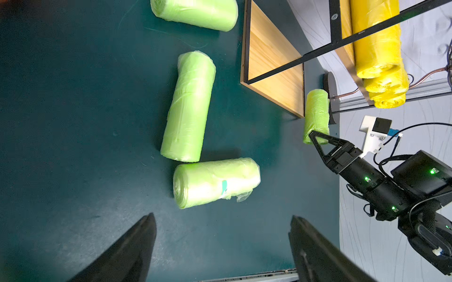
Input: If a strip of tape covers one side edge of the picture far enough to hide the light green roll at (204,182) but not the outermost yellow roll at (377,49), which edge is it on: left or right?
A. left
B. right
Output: A.
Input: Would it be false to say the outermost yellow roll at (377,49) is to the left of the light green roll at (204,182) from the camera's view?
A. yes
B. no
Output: A.
